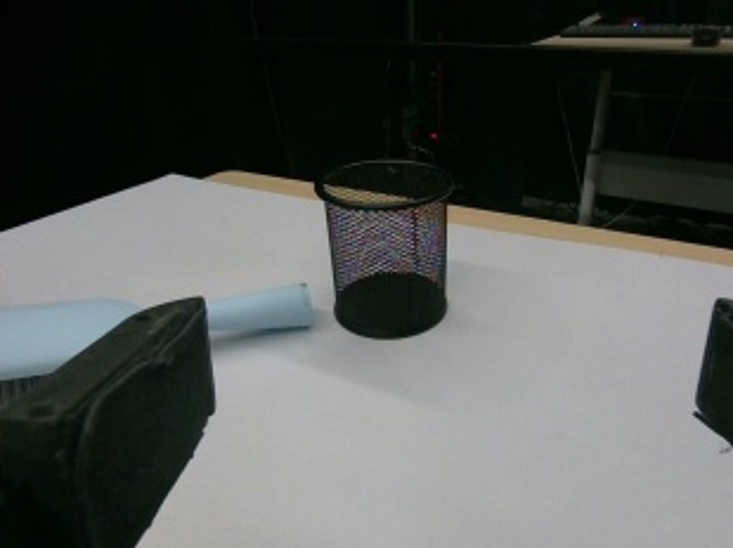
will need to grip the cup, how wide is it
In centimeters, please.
From the image, the width of the cup is estimated at 7.3 cm.
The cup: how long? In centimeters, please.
Lengthwise, the cup comes in at around 12.4 cm.
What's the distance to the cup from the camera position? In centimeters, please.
The distance between the camera and the cup comes out to 31.6 cm.
